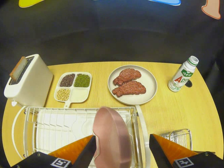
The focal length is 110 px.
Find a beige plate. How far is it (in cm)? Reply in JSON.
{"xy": [149, 92], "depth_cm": 42.9}
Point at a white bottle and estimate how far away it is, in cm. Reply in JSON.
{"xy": [182, 75], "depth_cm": 35.6}
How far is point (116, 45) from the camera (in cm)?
46.2
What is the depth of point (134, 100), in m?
0.408
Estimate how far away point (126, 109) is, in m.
0.359
